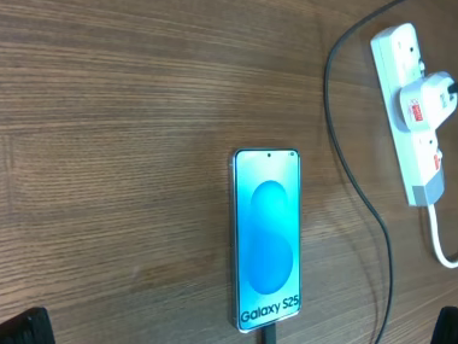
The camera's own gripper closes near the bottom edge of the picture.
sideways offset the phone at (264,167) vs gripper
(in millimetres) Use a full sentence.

The left-right offset of the phone at (264,167) with respect to the end effector is 16 millimetres to the right.

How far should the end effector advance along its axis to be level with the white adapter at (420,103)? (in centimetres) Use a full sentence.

The approach depth from the fingertips to the white adapter at (420,103) is about 31.6 centimetres.

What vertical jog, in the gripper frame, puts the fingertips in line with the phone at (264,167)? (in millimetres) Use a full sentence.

The gripper's vertical error to the phone at (264,167), expressed in its own frame, is 50 millimetres down.

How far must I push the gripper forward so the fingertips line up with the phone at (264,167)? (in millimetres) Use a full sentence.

The approach depth from the fingertips to the phone at (264,167) is about 222 millimetres.

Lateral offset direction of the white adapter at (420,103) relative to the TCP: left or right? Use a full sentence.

Relative to my fingers, the white adapter at (420,103) is on my right.

